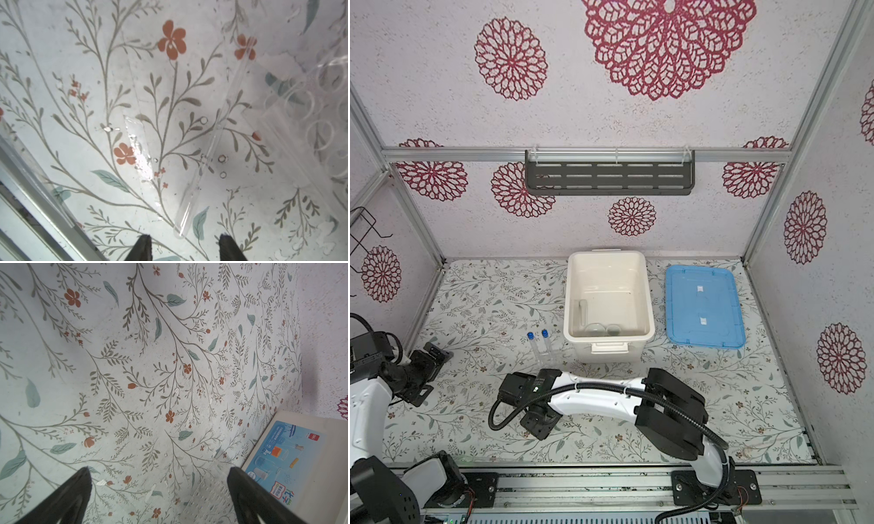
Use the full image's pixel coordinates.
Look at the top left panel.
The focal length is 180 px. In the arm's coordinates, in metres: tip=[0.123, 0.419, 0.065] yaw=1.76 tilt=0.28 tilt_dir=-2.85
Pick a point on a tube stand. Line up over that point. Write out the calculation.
Tube stand: pixel (346, 121)
Where the gripper would land: (185, 203)
Gap right in the picture ~ 0.110 m
Gap up in the picture ~ 0.059 m
Picture right, in the arm's axes = (cos(yaw), sin(yaw)) = (cos(1.76), sin(1.76)) = (-0.188, 0.982)
Picture up, in the arm's axes = (-sin(yaw), cos(yaw)) = (-0.982, -0.188)
Move = gap right * picture right + gap up * picture up = 0.110 * (-0.188, 0.982) + 0.059 * (-0.982, -0.188) = (-0.079, 0.097) m
New position = tip + move = (0.123, 0.419) + (-0.079, 0.097) = (0.044, 0.516) m
Distance to move = sqrt((-0.079)**2 + 0.097**2) = 0.125 m
Already lined up (within 0.02 m)? 0.125 >= 0.02, so no
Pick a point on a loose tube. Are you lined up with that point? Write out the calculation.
Loose tube: pixel (216, 134)
Where the gripper would land: (185, 203)
Gap right in the picture ~ 0.022 m
Gap up in the picture ~ 0.051 m
Picture right, in the arm's axes = (cos(yaw), sin(yaw)) = (cos(1.76), sin(1.76)) = (-0.188, 0.982)
Picture up, in the arm's axes = (-sin(yaw), cos(yaw)) = (-0.982, -0.188)
Move = gap right * picture right + gap up * picture up = 0.022 * (-0.188, 0.982) + 0.051 * (-0.982, -0.188) = (-0.054, 0.012) m
New position = tip + move = (0.123, 0.419) + (-0.054, 0.012) = (0.069, 0.431) m
Distance to move = sqrt((-0.054)**2 + 0.012**2) = 0.055 m
Lined up (within 0.02 m)? 0.055 >= 0.02, so no
